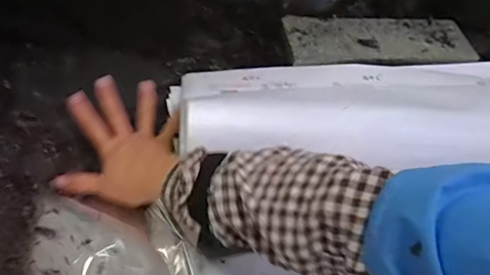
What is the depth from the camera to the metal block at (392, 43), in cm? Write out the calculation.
Opposite edges: (287, 42), (468, 39)
Physical size across the view: about 28.1 cm
Apparent size = sqrt((468 - 287)^2 + (42 - 39)^2) = 181 px
Focal length: about 460 px
Depth = focal length * physical size / apparent size = 460 * 28.1 / 181 = 71.4 cm
